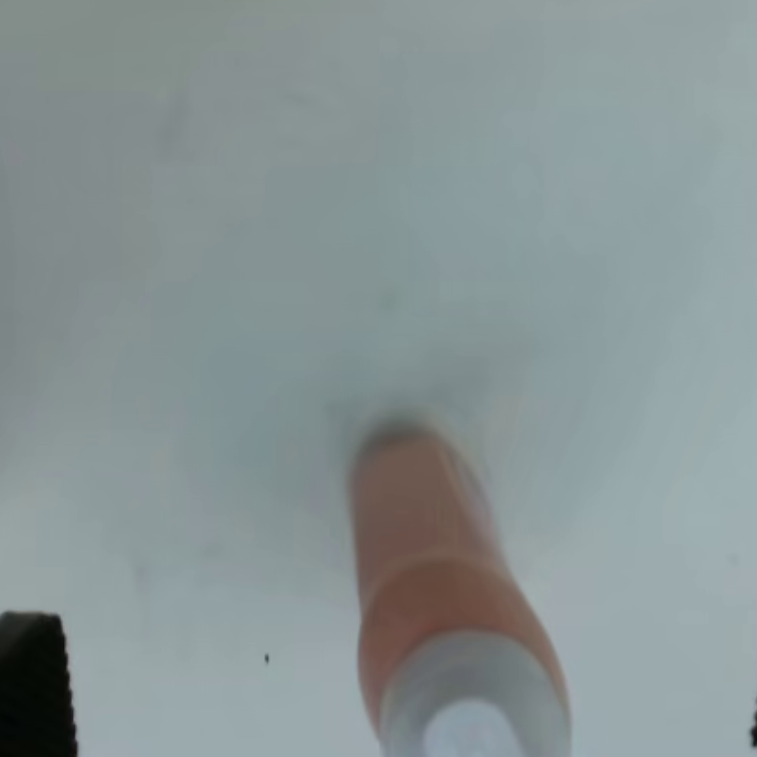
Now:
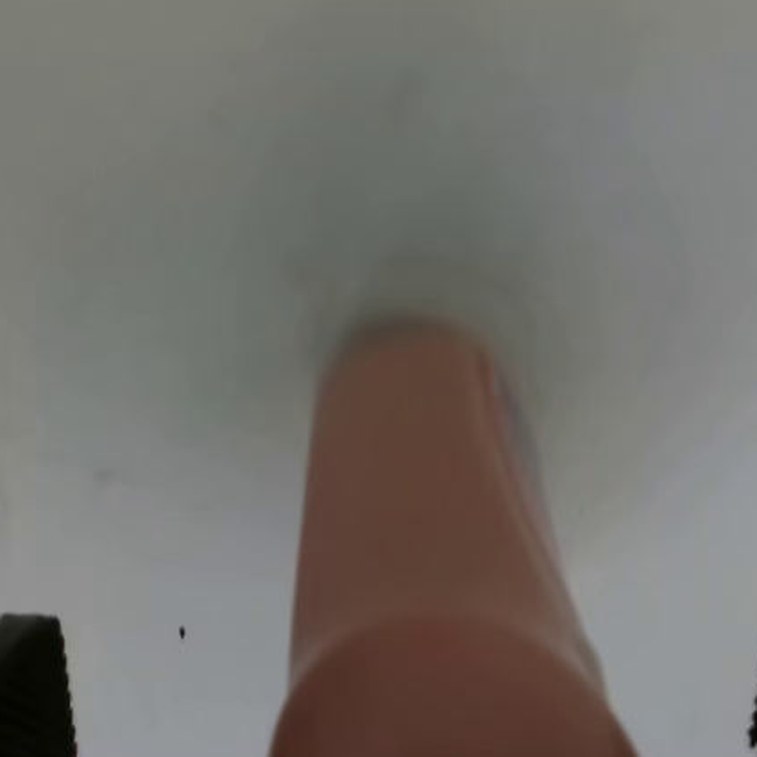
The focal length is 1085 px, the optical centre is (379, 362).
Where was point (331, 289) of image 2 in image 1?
[355, 426]
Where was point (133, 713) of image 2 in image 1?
[241, 725]
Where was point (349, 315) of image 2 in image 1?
[367, 441]
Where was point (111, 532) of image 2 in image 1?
[223, 597]
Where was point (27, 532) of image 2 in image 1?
[168, 602]
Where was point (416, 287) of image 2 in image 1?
[406, 420]
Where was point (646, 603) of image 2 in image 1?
[574, 615]
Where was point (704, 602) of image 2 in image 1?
[610, 610]
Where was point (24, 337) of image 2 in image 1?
[165, 473]
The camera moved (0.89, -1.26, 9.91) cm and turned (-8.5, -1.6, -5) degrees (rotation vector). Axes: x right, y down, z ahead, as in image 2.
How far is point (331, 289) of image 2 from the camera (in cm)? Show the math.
In image 1: (355, 426)
Lens distortion: small
Without the rotation = (355, 426) rotated by (8.5, 1.6, 5) degrees = (387, 264)
Shift in x = 387 − 331 = 56 px
Pixels from centre = 387 − 379 = 8 px
Depth = (focal length × move right − pixels from centre × move ahead) ÷ shift = (1085 × 0.89 − 8 × 9.91) ÷ 56 = (965.65 − 79.28) ÷ 56 = 886.37 ÷ 56 = 15.8 cm
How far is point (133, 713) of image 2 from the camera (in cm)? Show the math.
In image 1: (241, 725)
Lens distortion: small
Without the rotation = (241, 725) rotated by (8.5, 1.6, 5) degrees = (253, 541)
Shift in y = 541 − 713 = -172 px
Pixels from centre = 541 − 362 = 179 px
Depth = (focal length × move down − pixels from centre × move ahead) ÷ shift = (1085 × (-1.26) − 179 × 9.91) ÷ (-172) = (-1367.1 − 1773.89) ÷ (-172) = -3140.99 ÷ (-172) = 18.3 cm
